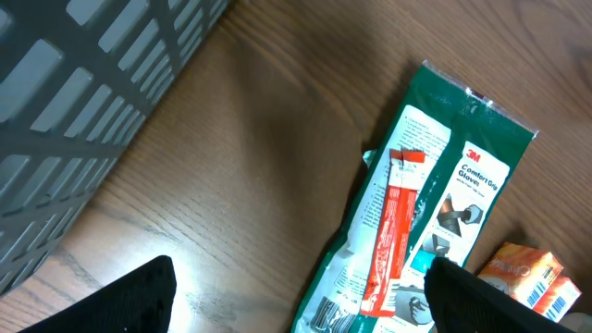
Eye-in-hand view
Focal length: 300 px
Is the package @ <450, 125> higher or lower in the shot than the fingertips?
The package @ <450, 125> is higher in the shot.

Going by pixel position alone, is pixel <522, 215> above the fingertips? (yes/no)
Yes.

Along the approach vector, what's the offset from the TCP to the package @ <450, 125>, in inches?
The approach depth from the fingertips to the package @ <450, 125> is about 8 in.

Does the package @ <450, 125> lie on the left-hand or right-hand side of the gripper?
Compared with the jaws, the package @ <450, 125> is off to the right.

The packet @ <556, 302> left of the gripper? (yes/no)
No.

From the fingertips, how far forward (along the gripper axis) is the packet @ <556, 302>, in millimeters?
Ignoring sideways offset, the packet @ <556, 302> is ahead of the fingertips along the gripper's pointing direction by 129 mm.

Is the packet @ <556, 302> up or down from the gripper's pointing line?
To aim directly at the packet @ <556, 302>, the end effector must shift, in its own frame, down.

